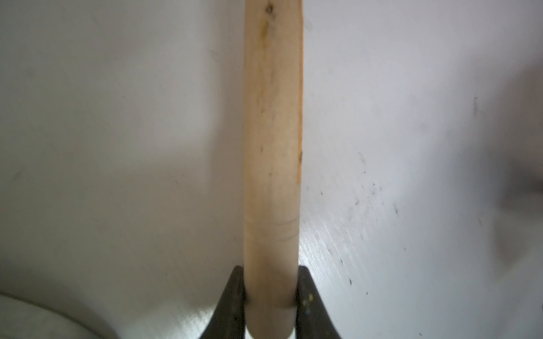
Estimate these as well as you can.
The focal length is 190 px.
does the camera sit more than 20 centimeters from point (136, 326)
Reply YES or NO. NO.
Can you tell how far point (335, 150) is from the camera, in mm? 109 millimeters.
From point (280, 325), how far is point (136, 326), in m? 0.074 meters.
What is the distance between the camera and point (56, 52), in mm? 78 millimeters.
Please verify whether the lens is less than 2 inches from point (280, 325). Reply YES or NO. NO.
